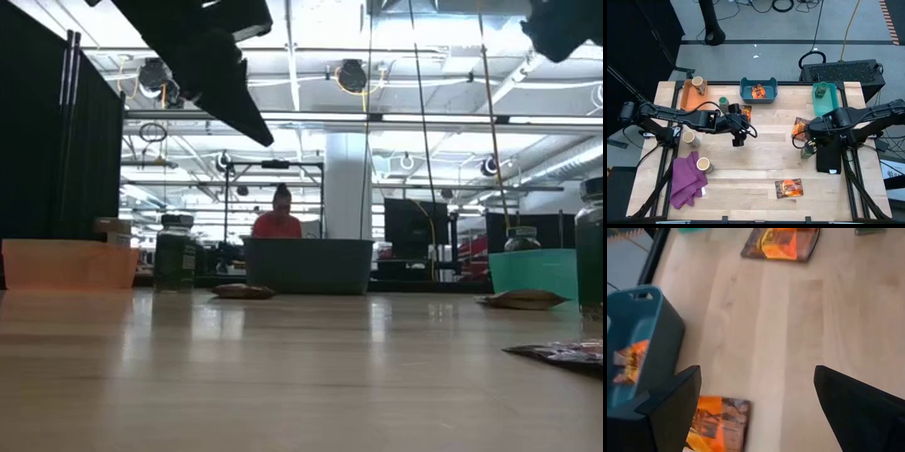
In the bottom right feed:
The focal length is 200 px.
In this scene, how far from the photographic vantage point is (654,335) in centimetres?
26.2

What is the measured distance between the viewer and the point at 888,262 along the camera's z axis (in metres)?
0.289

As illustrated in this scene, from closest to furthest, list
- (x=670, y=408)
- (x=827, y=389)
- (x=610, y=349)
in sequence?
(x=670, y=408)
(x=827, y=389)
(x=610, y=349)

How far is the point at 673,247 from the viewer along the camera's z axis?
0.446 metres

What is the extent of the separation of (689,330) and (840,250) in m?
0.274

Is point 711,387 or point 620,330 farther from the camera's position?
point 620,330

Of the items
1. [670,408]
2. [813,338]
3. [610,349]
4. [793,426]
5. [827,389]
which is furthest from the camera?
[610,349]

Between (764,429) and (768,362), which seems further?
(768,362)

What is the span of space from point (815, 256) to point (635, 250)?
7.977ft

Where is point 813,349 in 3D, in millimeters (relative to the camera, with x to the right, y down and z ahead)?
(76, 12, 272)

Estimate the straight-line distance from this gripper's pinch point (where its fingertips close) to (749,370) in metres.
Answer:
0.177

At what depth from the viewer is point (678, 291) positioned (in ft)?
1.275

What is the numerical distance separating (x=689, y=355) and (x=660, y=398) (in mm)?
268

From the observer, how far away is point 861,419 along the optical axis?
0.247 feet

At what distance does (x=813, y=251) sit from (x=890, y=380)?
0.218 m

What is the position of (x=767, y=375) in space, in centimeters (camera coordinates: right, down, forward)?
(1.5, 4.8, 27.6)

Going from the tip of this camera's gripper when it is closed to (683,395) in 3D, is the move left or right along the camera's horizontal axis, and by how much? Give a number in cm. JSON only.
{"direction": "left", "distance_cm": 3.0}

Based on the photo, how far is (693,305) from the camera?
0.362 metres

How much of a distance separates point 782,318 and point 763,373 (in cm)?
8.7

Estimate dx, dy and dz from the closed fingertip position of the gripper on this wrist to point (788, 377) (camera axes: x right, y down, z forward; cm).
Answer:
(4.1, 2.8, 15.7)

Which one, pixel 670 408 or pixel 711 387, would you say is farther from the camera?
pixel 711 387

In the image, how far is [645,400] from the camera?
65mm

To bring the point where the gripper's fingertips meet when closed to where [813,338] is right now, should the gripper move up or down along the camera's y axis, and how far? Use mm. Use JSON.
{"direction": "up", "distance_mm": 22}

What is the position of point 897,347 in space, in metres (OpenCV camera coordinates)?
(0.164, 0.008, 0.246)

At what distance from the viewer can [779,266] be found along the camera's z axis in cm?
34.0

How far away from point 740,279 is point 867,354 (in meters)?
0.225

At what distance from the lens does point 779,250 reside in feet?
1.117
